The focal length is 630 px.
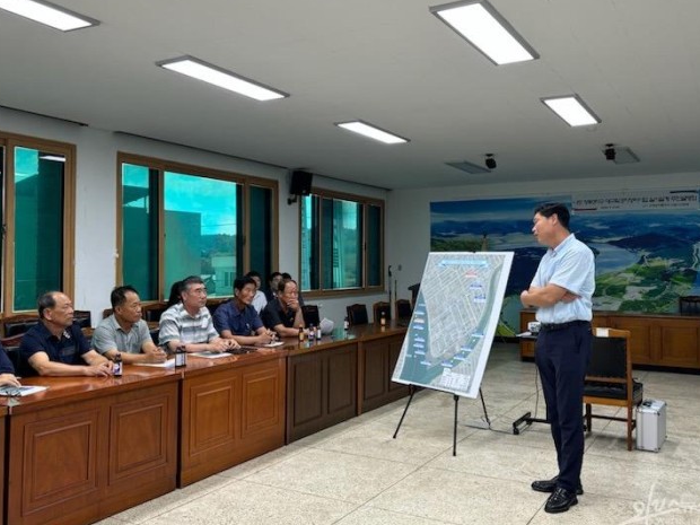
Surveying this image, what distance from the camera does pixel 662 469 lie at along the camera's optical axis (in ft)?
14.4

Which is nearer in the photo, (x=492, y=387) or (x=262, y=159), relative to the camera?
(x=492, y=387)

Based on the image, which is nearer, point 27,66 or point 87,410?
point 87,410

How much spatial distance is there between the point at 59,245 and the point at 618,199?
855cm

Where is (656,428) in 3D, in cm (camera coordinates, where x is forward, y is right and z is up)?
(476, 226, -122)

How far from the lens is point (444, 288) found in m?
4.97

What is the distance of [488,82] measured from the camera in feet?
16.6

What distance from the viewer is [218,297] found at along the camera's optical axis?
8449 millimetres

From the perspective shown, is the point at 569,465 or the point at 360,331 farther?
the point at 360,331

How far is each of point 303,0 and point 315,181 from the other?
686 cm

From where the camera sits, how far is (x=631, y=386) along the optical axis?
4840 mm

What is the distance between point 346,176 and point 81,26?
22.5 feet

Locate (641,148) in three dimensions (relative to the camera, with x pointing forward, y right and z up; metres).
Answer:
(8.01, 3.65, 1.43)

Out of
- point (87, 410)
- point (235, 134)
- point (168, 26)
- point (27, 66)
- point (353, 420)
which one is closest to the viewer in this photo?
point (87, 410)

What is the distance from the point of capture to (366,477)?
4.14m

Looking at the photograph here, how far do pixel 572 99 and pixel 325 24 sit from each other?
279 cm

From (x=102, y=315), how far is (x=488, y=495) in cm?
460

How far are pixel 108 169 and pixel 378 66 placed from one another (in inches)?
142

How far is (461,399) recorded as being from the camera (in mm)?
6529

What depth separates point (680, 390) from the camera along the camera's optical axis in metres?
7.34

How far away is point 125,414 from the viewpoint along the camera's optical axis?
344cm

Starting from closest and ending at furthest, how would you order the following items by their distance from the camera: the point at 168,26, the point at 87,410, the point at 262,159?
1. the point at 87,410
2. the point at 168,26
3. the point at 262,159

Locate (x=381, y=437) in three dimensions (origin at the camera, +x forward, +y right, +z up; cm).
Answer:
(507, 25, -139)
